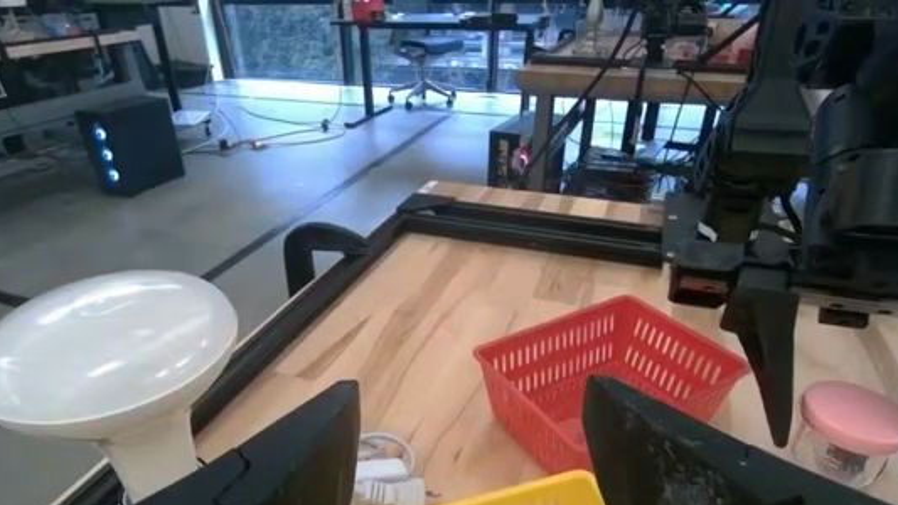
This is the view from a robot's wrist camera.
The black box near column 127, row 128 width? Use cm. 50 centimeters
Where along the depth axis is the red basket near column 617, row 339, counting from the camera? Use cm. 44 centimeters
